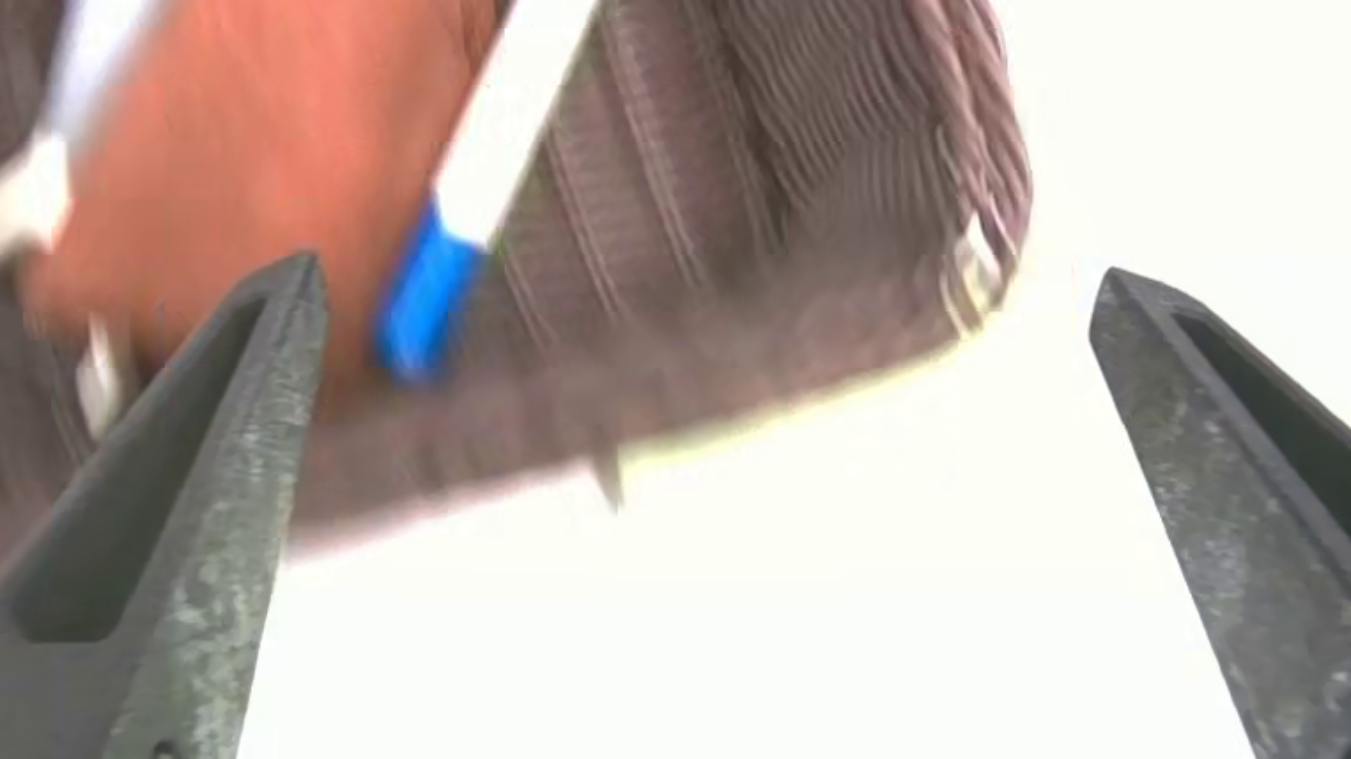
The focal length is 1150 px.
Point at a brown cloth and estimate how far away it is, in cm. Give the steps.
Pixel: (291, 98)
Opposite edges: (144, 47), (440, 157)
Size in the image = sqrt((440 - 144)**2 + (157 - 47)**2) = 316 px
True size ~ 6.9 cm
Distance = focal length * true size / size in the image = 1150 * 6.9 / 316 = 25.1 cm
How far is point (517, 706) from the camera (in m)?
0.296
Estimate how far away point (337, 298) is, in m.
0.261
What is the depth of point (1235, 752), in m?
0.279
